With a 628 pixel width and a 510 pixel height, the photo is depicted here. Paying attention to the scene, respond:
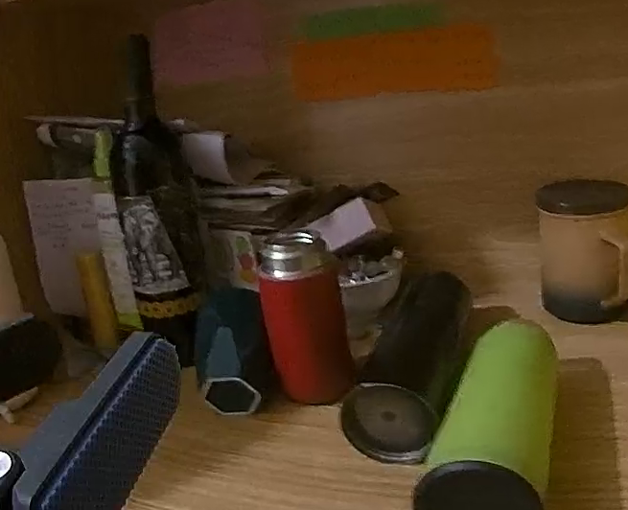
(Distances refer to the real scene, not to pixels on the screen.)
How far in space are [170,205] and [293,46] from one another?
0.745 ft

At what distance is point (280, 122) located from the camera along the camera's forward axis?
0.630m

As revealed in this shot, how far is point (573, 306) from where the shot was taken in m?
0.486

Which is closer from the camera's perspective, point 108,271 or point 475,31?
point 475,31

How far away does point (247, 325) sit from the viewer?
1.509ft

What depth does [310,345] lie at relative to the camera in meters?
0.430

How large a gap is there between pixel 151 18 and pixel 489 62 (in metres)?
0.398

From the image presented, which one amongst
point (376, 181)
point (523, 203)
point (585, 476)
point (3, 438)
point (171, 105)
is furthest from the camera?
point (171, 105)

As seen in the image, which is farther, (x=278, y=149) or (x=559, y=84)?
(x=278, y=149)

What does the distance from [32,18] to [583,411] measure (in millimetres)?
635

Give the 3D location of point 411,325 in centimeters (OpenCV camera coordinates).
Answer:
(7.0, 5.2, 42.7)

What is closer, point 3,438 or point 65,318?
point 3,438

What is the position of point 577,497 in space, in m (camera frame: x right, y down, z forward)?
(0.143, 0.145, 0.296)

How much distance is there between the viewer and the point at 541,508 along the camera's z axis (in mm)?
250

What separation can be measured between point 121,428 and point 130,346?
0.062ft

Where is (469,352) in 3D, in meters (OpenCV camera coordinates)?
(0.127, 0.083, 0.480)

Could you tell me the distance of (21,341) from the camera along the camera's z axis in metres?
0.139

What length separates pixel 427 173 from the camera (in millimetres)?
587

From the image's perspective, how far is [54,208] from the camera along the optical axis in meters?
0.574

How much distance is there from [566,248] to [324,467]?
10.77 inches

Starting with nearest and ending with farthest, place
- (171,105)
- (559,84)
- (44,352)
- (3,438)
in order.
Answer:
(44,352) → (3,438) → (559,84) → (171,105)

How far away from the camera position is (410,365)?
14.68 inches

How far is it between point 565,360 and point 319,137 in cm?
33.7
